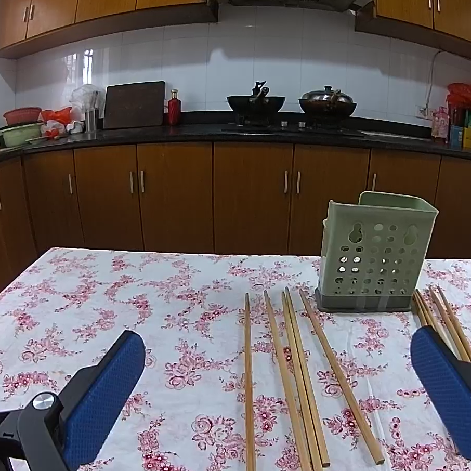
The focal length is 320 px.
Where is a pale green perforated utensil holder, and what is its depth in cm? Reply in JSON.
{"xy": [376, 243], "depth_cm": 36.5}
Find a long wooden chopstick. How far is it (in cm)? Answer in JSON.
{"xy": [298, 433], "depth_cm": 23.1}
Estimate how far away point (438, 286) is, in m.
0.472
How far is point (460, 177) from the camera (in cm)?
157.1
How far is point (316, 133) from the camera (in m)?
1.510
